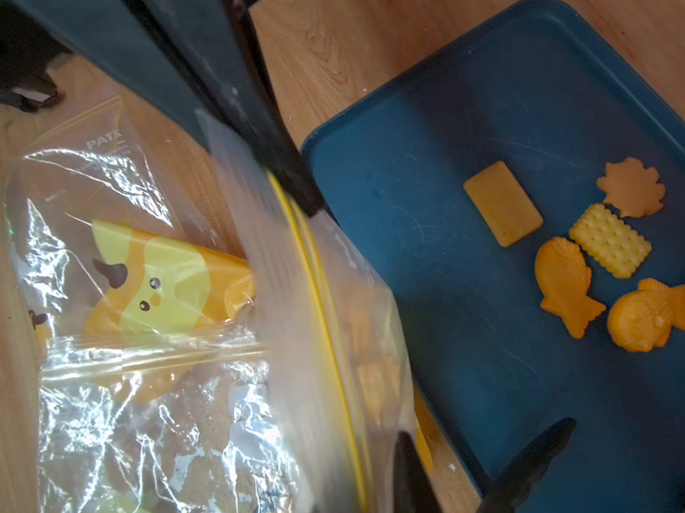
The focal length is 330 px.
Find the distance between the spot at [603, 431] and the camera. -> Approx. 0.202 m.
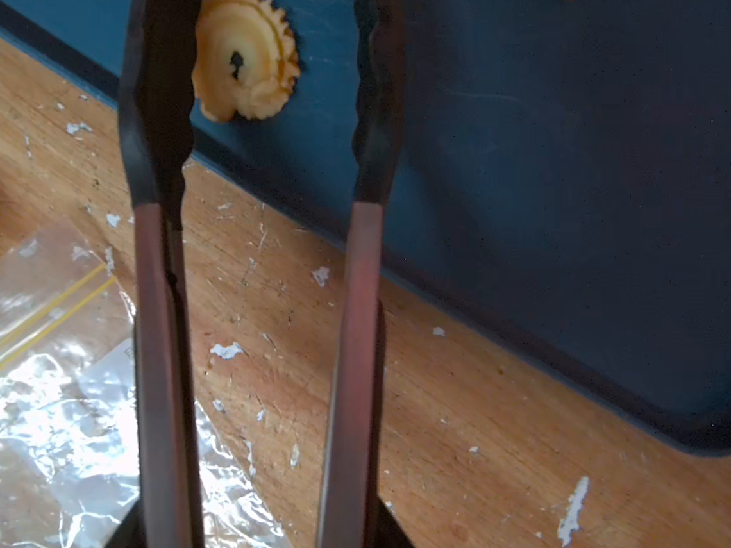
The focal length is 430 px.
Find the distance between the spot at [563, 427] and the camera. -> Approx. 0.199 m.
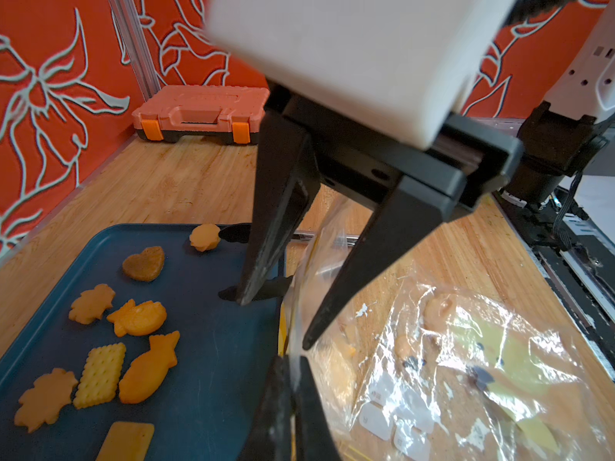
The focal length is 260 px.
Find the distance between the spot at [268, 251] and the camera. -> Approx. 0.124 m.
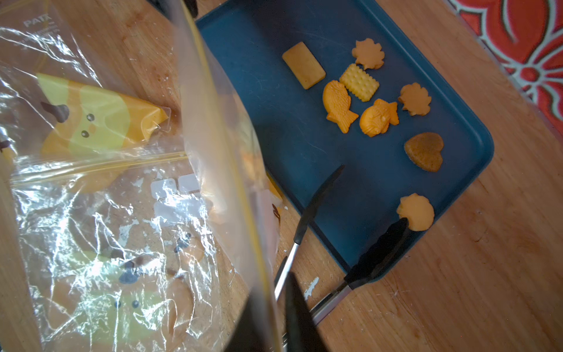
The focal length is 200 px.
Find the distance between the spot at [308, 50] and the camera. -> Approx. 0.269 m.
